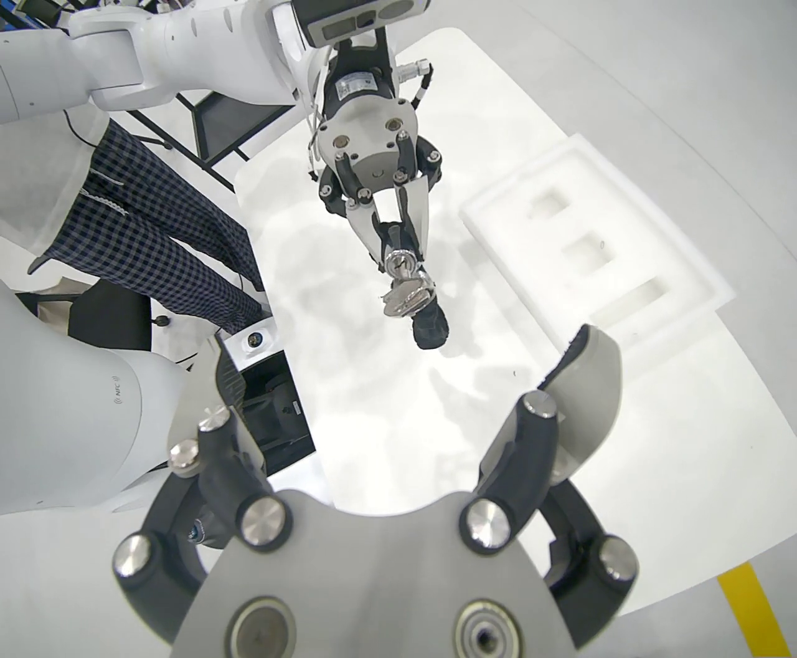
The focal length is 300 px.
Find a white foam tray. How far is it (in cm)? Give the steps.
Position in the image: (571, 233)
Opposite edges: (527, 164), (662, 343)
Size in the image = sqrt((662 - 527)**2 + (343 - 164)**2) = 224 px
Actual size ~ 30.6 cm
Distance = focal length * actual size / size in the image = 300 * 30.6 / 224 = 41.0 cm
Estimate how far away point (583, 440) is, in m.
0.076
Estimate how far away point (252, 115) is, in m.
1.005
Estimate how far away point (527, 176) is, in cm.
44.0
